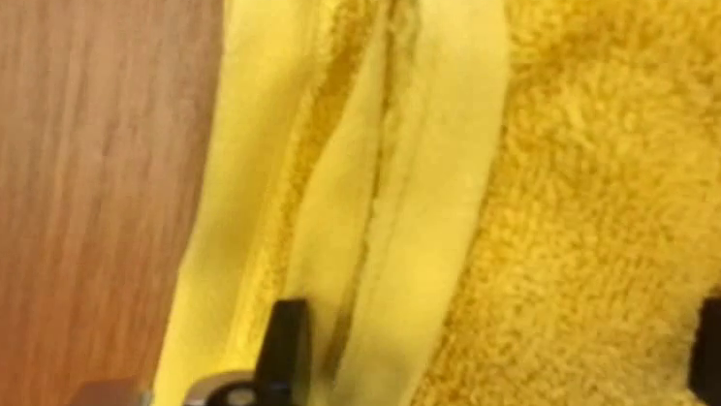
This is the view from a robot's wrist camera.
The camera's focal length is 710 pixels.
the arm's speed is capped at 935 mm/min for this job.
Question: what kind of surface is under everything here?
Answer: it's a brown surface with a wood grain look.

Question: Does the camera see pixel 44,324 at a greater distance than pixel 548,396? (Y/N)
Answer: Y

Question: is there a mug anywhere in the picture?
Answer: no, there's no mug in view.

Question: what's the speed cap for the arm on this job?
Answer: the arm's speed is capped at 935 mm/min.

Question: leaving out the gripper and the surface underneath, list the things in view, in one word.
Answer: towel

